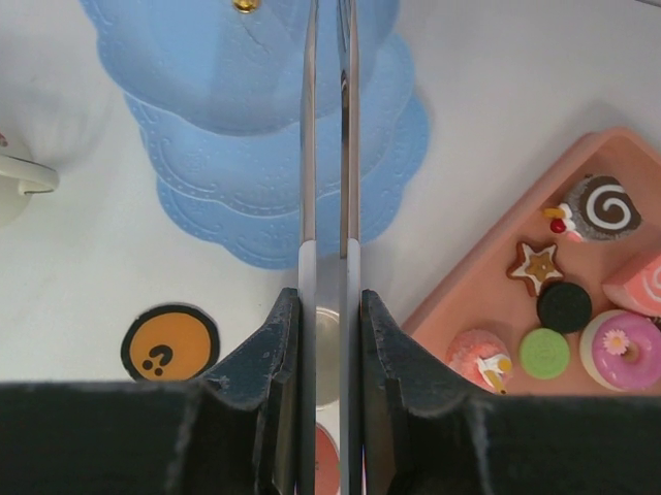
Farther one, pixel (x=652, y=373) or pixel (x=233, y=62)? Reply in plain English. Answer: Ranking pixel (x=652, y=373) and pixel (x=233, y=62) by depth, the farther comes out as pixel (x=652, y=373).
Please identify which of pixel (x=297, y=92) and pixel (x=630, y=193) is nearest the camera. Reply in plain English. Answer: Of pixel (x=297, y=92) and pixel (x=630, y=193), the lower depth value goes to pixel (x=297, y=92).
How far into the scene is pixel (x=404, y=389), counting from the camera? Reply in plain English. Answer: From where the picture was taken, pixel (x=404, y=389) is about 7.1 cm away.
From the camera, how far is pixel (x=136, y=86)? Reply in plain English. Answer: In this image, the depth of pixel (x=136, y=86) is roughly 20.7 cm.
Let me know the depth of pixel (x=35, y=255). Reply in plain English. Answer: In camera coordinates, pixel (x=35, y=255) has a depth of 42.4 cm.
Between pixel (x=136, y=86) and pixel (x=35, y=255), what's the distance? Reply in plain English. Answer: Measured in 3D, the distance from pixel (x=136, y=86) to pixel (x=35, y=255) is 29.9 cm.
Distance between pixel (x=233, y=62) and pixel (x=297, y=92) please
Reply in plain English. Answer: Measured point to point, pixel (x=233, y=62) and pixel (x=297, y=92) are 3.6 cm apart.
